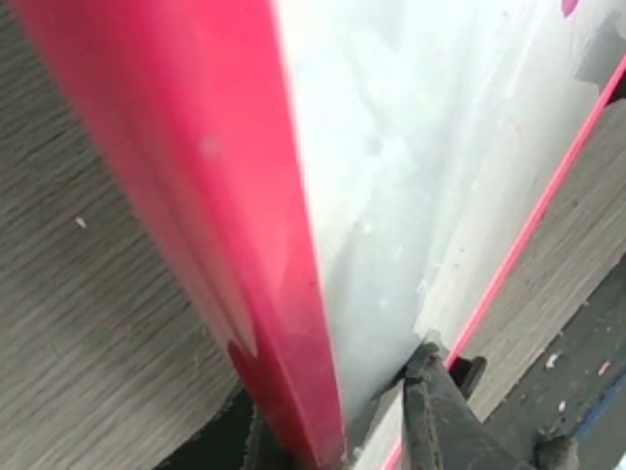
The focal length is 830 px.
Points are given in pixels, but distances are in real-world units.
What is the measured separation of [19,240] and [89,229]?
0.67 inches

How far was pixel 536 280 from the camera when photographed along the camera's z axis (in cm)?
34.1

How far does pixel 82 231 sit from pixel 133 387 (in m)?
0.045

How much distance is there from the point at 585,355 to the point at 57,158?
0.273 m

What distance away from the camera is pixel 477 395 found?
327 millimetres

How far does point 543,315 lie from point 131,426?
0.641 ft

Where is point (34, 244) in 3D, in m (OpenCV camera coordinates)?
(-0.065, 0.002, 0.197)

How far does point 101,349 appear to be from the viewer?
213 millimetres

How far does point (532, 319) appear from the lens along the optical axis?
344 mm

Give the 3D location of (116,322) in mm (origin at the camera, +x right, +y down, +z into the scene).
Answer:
(-50, 23, 214)

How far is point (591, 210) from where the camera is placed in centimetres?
36.2

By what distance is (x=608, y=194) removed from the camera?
1.211ft

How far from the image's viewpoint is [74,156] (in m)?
0.200

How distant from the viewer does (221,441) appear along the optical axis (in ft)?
0.324

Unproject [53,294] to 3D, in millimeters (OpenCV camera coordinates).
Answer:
(-62, 15, 202)

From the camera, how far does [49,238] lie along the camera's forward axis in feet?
0.652

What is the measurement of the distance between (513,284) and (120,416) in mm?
173
